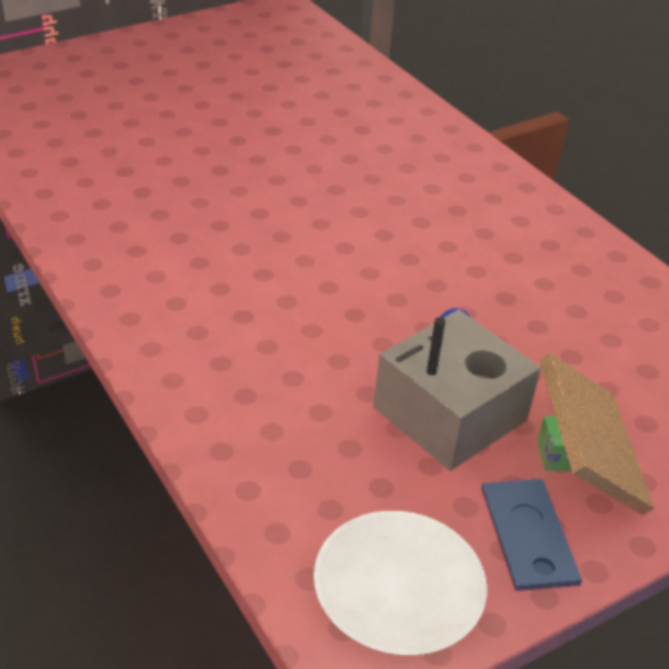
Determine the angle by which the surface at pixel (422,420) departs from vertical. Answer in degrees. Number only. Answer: 0
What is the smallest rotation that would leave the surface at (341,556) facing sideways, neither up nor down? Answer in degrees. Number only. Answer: 68
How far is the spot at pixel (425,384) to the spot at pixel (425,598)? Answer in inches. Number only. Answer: 8.3
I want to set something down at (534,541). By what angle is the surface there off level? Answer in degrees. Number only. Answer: 0
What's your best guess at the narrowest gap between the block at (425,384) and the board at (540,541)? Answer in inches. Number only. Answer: 1.3
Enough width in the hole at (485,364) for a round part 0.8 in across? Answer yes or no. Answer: yes
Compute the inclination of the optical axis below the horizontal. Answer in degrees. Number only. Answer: 41
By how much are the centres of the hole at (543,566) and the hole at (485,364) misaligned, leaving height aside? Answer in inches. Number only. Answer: 7.7
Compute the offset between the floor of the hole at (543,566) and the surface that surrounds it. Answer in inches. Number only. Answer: 0.3
